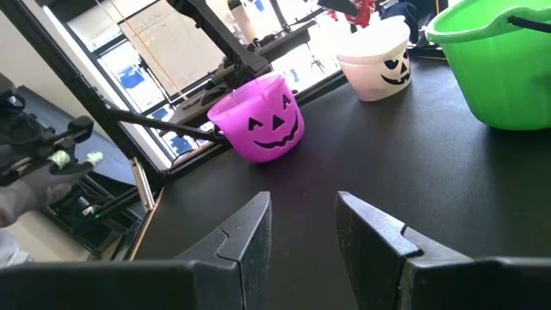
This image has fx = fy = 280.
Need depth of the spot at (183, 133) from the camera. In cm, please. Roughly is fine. The camera is 72 cm from the spot at (183, 133).
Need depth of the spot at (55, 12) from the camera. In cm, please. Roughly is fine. The camera is 308 cm from the spot at (55, 12).
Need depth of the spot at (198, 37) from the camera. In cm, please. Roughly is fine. The camera is 300 cm from the spot at (198, 37).
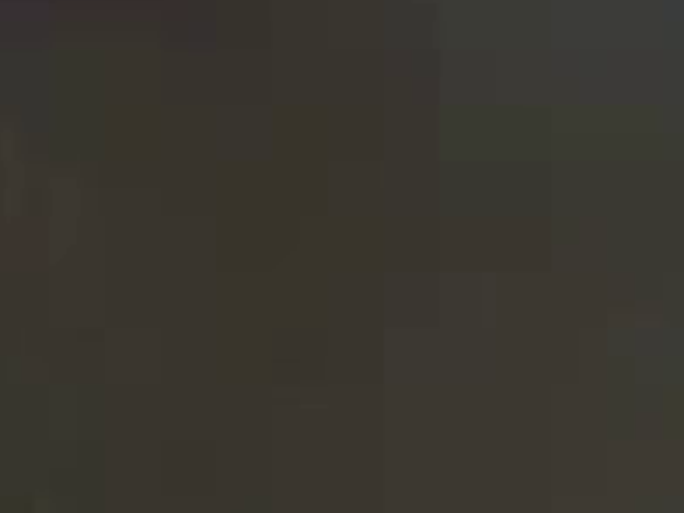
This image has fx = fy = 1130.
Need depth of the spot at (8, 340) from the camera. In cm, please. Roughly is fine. The camera is 34 cm from the spot at (8, 340).
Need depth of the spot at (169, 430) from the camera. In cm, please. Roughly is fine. The camera is 32 cm from the spot at (169, 430).
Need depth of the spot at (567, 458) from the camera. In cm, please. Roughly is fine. The camera is 28 cm from the spot at (567, 458).
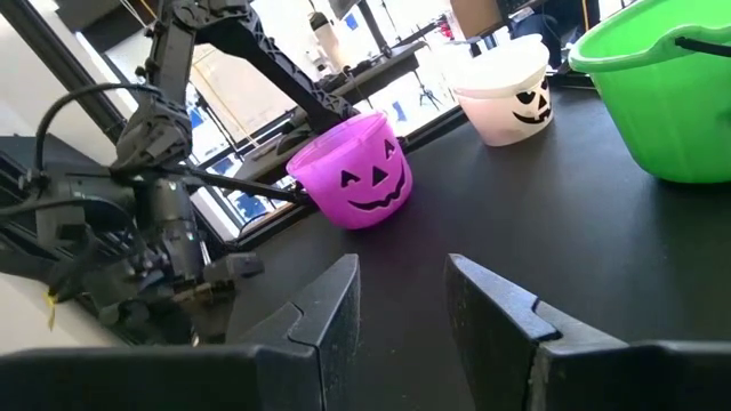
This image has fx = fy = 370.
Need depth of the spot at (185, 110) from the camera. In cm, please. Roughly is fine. The camera is 45 cm from the spot at (185, 110).
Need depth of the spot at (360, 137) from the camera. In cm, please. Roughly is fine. The camera is 50 cm from the spot at (360, 137).
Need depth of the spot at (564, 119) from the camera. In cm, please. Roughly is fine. The camera is 53 cm from the spot at (564, 119).
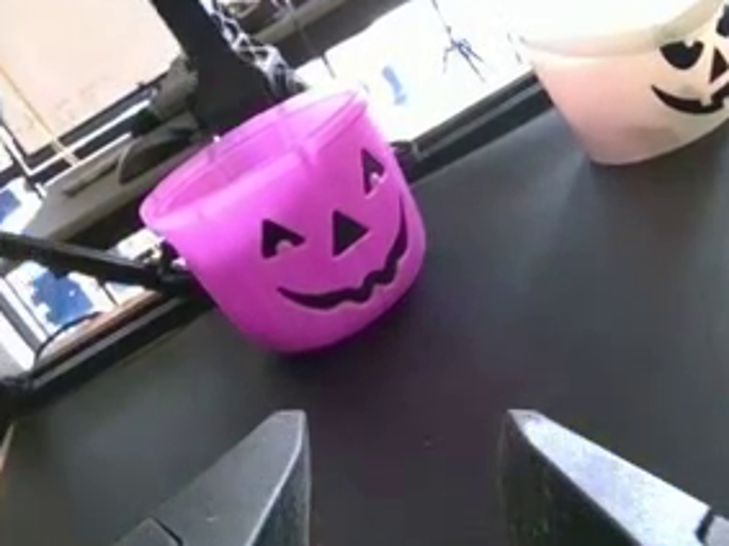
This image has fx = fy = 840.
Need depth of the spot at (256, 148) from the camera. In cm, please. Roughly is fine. The camera is 63 cm from the spot at (256, 148).
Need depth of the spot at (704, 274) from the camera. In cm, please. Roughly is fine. The camera is 42 cm from the spot at (704, 274).
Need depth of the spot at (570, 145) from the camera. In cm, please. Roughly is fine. The camera is 66 cm from the spot at (570, 145).
